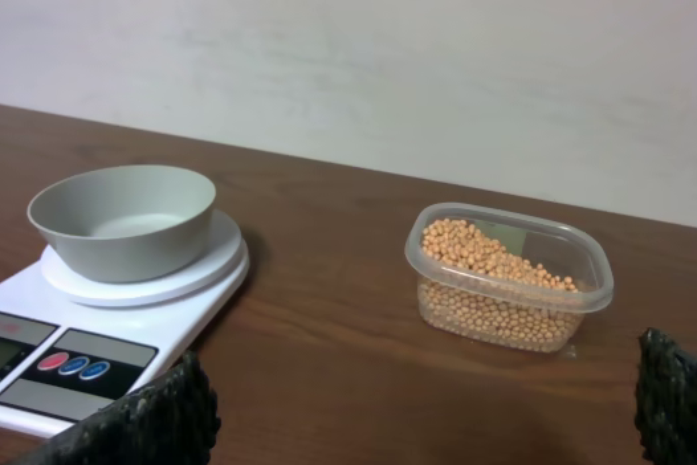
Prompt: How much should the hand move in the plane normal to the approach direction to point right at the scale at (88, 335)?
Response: left 21.5 centimetres; down 10.5 centimetres

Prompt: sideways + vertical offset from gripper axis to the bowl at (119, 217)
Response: left 24.9 centimetres; down 6.4 centimetres

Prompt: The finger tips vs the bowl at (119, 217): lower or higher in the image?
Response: lower

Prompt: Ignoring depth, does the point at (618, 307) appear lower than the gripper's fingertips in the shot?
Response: no

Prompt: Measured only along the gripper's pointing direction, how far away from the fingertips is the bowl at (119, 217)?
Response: 26.1 centimetres

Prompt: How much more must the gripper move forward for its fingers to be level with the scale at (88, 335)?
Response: 15.5 centimetres

